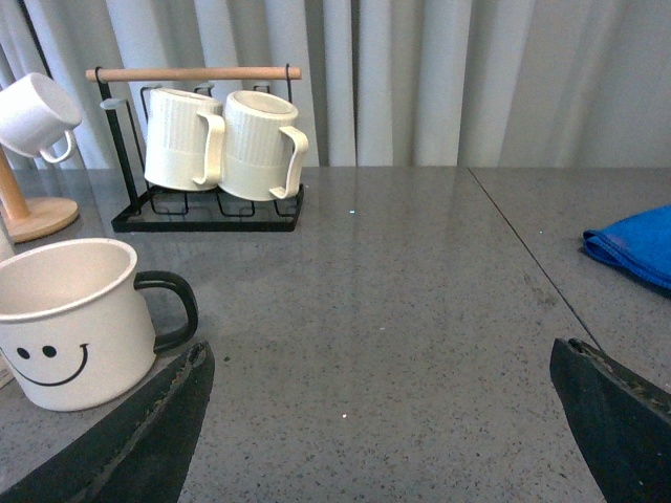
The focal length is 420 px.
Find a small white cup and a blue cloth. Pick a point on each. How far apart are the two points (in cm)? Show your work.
Small white cup: pixel (185, 128), depth ~ 43.0 cm
Blue cloth: pixel (634, 243), depth ~ 42.9 cm
Difference across the image ~ 48.1 cm
Depth difference = 43.0 - 42.9 = 0.1 cm
Straight-line distance = sqrt(difference across the image**2 + depth difference**2) = sqrt(48.1**2 + 0.1**2) = 48.1 cm
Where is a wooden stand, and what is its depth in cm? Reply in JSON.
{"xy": [38, 217], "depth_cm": 52.3}
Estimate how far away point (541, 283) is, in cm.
40.5
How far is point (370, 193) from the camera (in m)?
0.614
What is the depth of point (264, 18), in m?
0.615
